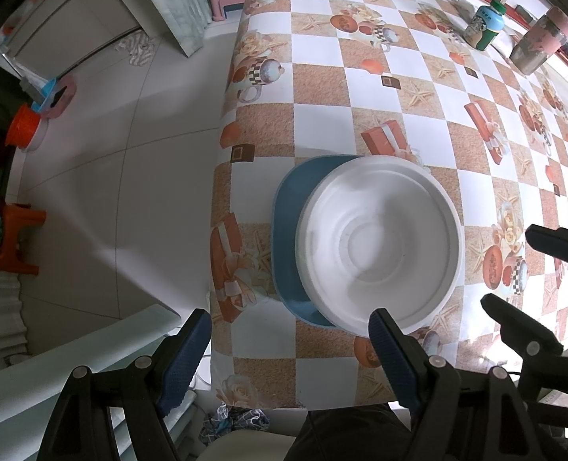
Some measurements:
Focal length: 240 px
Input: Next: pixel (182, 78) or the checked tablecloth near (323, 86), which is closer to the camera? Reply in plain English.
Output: Checking pixel (182, 78) against the checked tablecloth near (323, 86), the one with less depth is the checked tablecloth near (323, 86).
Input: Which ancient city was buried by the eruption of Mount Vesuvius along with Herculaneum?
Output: Pompeii
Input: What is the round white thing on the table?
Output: It's an empty white bowl.
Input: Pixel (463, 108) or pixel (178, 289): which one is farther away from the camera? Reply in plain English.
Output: In this photo, of pixel (463, 108) and pixel (178, 289), the more distant one is pixel (178, 289).
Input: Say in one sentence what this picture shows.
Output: A white bowl and a blue dish sit together on a checked tablecloth, seen from above with black gripper parts in the foreground.
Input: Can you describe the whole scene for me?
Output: I'm looking down at a table covered with a brown and white checked cloth decorated with starfish and shells, with a white bowl resting over a blue dish near its edge. Two bottles stand at the far corner of the table. To the left is a pale tiled floor with some red-orange items at its edge, and black gripper parts fill the lower part of the view.
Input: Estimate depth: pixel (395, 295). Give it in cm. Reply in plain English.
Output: Pixel (395, 295) is at a depth of 18.1 cm.
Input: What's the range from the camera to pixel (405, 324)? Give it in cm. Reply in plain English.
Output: Pixel (405, 324) sits 15.2 cm from the camera.
